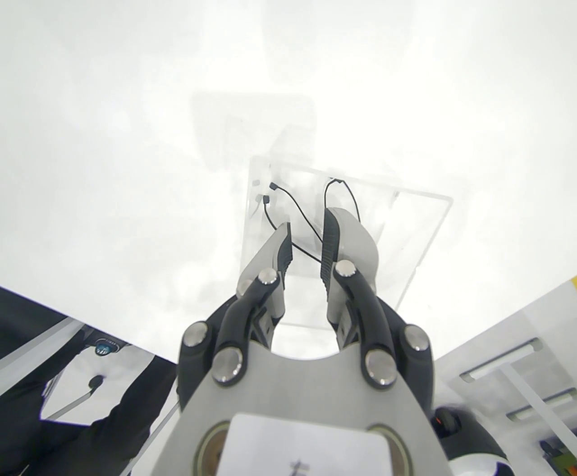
What's the distance from my viewpoint to point (409,183)? (in cm)
Answer:
13.5 centimetres
What's the distance from my viewpoint to point (293,129)? (in cm)
Answer:
11.9 centimetres
What's the distance from my viewpoint to point (219,332)? (in cm)
Answer:
6.7 centimetres
What's the distance from my viewpoint to point (179,261)? (in cm)
Answer:
15.2 centimetres
What's the distance from my viewpoint to point (252,237)? (in cm)
Answer:
14.6 centimetres
What's the distance from my viewpoint to point (371,157)? (in cm)
Answer:
12.7 centimetres
How far back from the lens is point (489,95)? (in cm)
Answer:
11.6 centimetres
Point (293,129) and point (371,157): distance? (in cm)
Answer:
5.1 centimetres
